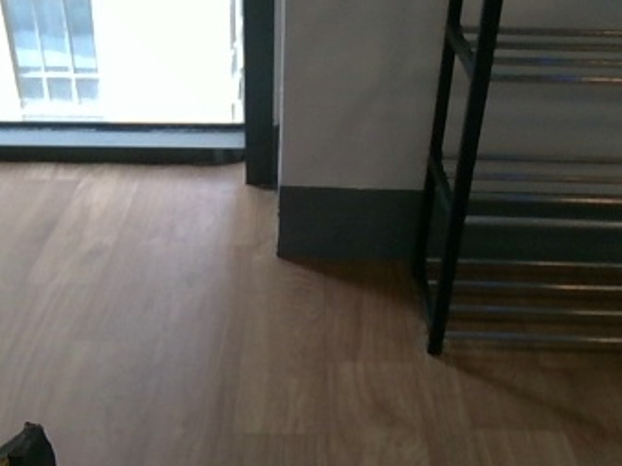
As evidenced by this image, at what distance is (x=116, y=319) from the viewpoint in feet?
3.131

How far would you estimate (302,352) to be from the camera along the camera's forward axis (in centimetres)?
89.6

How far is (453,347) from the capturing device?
916 mm

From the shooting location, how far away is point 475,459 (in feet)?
2.463

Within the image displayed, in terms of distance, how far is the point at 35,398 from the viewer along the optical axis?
0.812 metres

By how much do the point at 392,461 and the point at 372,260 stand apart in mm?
416

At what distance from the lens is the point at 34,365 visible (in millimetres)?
863

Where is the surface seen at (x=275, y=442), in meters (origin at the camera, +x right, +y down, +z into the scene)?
(-0.038, 0.222, 0.762)

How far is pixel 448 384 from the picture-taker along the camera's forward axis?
853mm

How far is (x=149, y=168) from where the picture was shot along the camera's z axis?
1425 mm

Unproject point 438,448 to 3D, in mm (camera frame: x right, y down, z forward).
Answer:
(134, 226, 762)

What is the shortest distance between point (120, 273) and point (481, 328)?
0.515 meters

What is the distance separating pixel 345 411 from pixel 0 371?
0.414 metres

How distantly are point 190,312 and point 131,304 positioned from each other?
0.085 m

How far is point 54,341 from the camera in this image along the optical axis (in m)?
0.909

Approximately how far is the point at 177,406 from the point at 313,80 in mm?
455

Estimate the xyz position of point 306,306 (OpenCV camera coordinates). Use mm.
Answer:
(-7, 100, 991)
